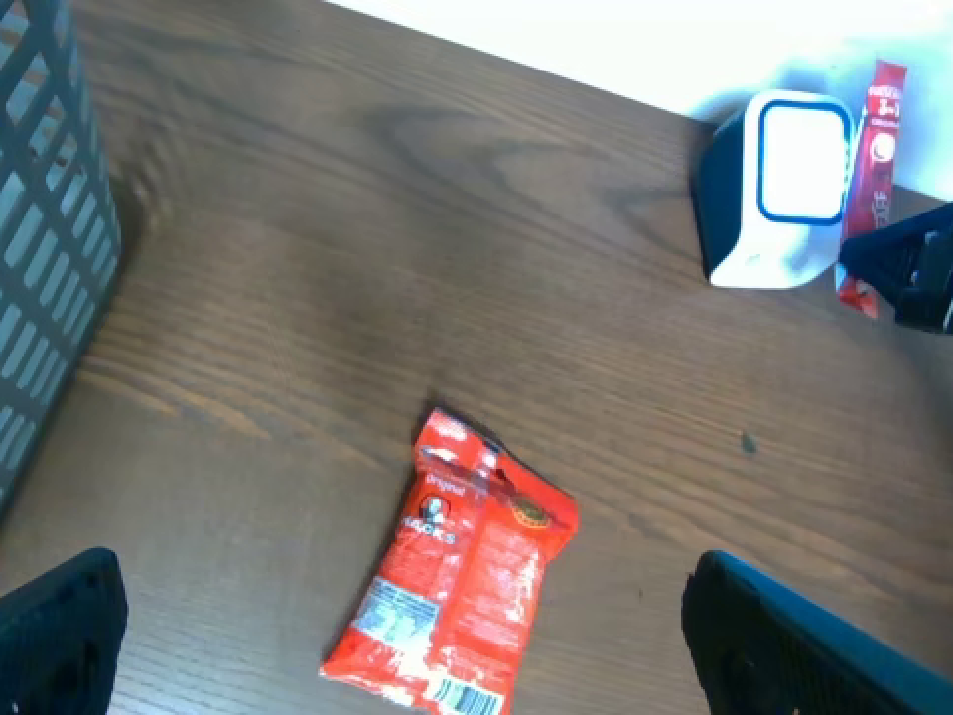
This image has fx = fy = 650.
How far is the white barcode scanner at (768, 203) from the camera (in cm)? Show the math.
Actual span ≈ 14.1 cm
Edge pixels: (762, 287), (777, 89)
Apparent span = sqrt((777 - 762)^2 + (287 - 89)^2) = 199 px
Depth = focal length * actual span / apparent span = 650 * 14.1 / 199 = 46.1 cm
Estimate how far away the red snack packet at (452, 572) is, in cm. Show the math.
Actual span ≈ 9.2 cm
Edge pixels: (390, 546), (534, 607)
Apparent span = sqrt((534 - 390)^2 + (607 - 546)^2) = 156 px
Depth = focal length * actual span / apparent span = 650 * 9.2 / 156 = 38.3 cm
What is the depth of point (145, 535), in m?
0.384
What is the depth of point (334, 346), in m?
0.437
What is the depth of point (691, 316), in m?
0.488
